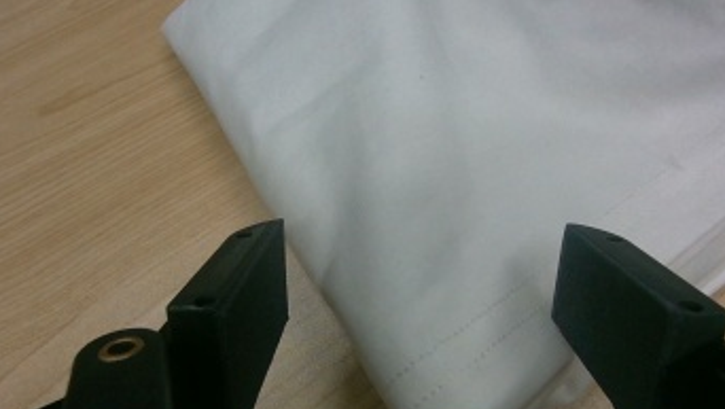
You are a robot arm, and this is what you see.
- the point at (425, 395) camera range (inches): 3.5
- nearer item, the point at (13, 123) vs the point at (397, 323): point at (397, 323)
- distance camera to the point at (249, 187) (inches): 6.3
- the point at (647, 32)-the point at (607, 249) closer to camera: point at (607, 249)
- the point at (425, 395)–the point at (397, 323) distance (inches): 0.6
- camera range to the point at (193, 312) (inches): 2.6
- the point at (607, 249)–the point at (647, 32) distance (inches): 3.7
